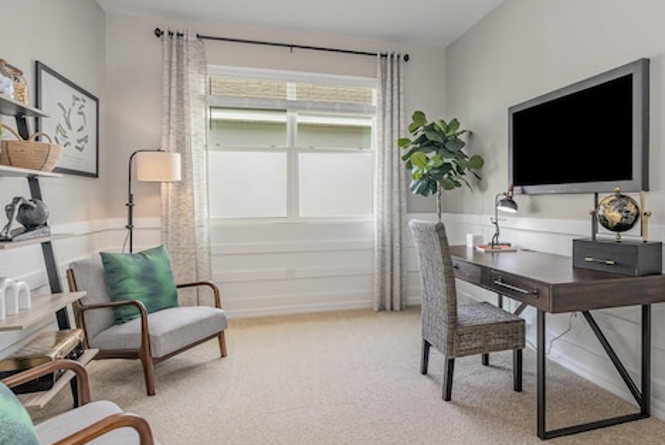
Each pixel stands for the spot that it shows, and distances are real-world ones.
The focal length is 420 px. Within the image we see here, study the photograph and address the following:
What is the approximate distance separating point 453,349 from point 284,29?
3341 mm

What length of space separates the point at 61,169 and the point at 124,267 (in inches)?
32.1

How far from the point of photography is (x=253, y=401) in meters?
2.50

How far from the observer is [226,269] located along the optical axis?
4.17 metres

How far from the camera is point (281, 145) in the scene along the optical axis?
168 inches

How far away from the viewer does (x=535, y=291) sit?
1912mm

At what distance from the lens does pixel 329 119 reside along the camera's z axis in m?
4.32

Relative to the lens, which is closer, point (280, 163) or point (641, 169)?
point (641, 169)

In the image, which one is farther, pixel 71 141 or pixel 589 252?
pixel 71 141

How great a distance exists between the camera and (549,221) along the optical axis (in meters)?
2.80

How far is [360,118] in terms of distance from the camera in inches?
172

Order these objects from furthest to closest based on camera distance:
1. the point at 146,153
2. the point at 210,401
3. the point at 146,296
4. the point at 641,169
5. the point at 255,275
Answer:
the point at 255,275 > the point at 146,153 > the point at 146,296 > the point at 210,401 > the point at 641,169

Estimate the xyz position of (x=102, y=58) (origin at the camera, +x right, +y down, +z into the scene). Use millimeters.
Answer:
(-1995, -1446, 3808)

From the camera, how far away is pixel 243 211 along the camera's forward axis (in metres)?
4.22

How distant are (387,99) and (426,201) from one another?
116 cm

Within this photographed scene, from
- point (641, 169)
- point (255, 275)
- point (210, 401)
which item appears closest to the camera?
point (641, 169)

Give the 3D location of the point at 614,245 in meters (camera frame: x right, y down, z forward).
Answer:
(1.40, 0.12, 1.96)

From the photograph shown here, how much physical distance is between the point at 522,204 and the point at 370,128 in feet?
6.12

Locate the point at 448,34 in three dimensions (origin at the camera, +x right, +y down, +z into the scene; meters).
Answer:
(1.17, -1.89, 4.02)

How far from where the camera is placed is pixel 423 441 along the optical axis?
2006 millimetres

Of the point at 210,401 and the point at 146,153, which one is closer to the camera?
the point at 210,401

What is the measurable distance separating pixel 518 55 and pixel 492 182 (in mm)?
1059

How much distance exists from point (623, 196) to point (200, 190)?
332cm
